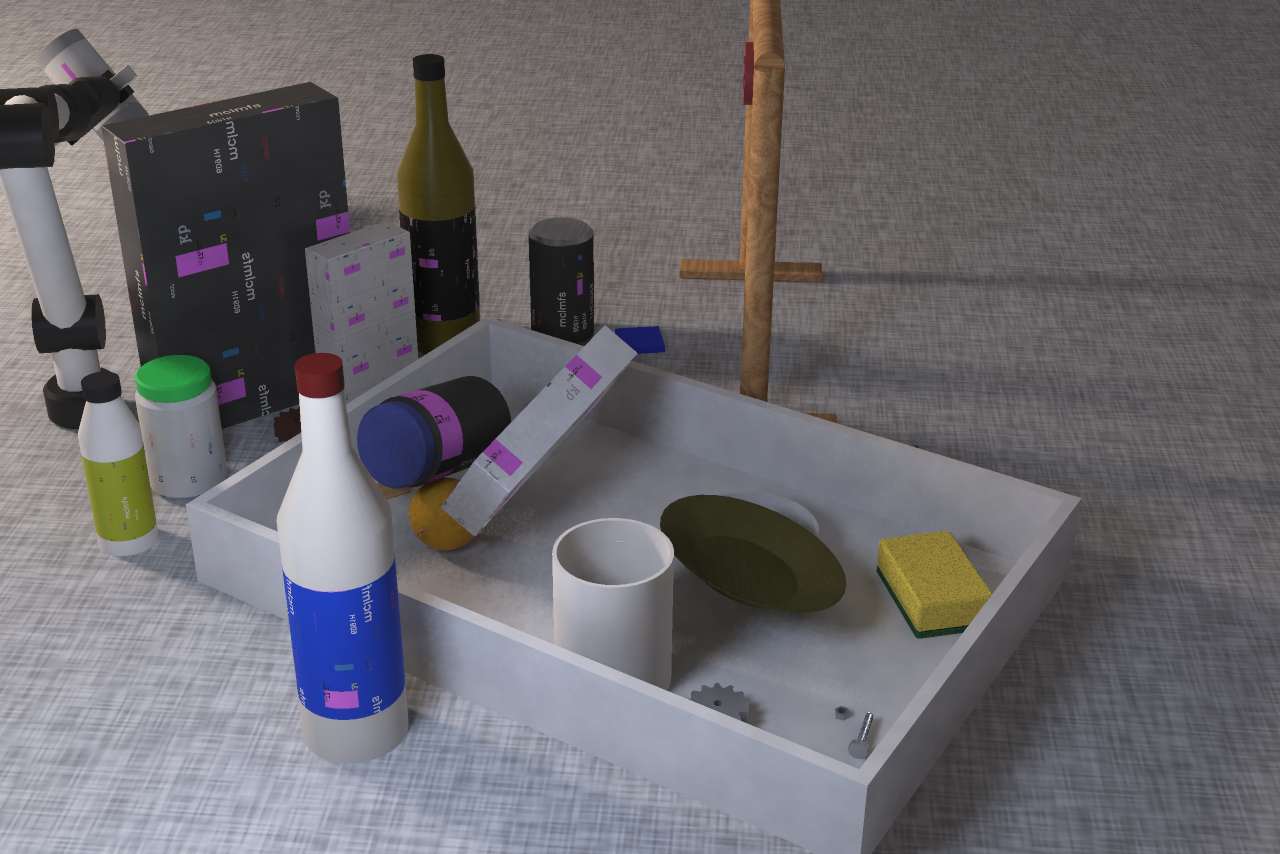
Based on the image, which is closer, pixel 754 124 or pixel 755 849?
pixel 755 849

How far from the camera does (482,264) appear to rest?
190.0 cm

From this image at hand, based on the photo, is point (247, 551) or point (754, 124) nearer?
point (247, 551)

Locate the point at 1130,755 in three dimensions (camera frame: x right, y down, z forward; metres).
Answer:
(0.352, 0.235, 1.190)

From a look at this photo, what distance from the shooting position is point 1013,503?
1369mm

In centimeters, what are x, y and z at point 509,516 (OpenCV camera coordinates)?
(-11.4, 7.8, 144.5)

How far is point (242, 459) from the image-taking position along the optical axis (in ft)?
5.018

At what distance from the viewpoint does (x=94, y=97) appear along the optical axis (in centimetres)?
176.4

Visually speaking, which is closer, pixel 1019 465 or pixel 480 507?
pixel 480 507

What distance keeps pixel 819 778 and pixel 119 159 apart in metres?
0.805

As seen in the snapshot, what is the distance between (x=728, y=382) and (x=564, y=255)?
208 mm

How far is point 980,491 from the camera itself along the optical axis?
1.381 m

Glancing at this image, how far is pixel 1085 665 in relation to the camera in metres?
1.278

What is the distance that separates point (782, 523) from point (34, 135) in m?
0.684

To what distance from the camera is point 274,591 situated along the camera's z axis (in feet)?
4.304

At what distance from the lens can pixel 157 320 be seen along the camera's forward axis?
1.487m

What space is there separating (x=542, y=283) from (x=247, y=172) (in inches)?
13.22
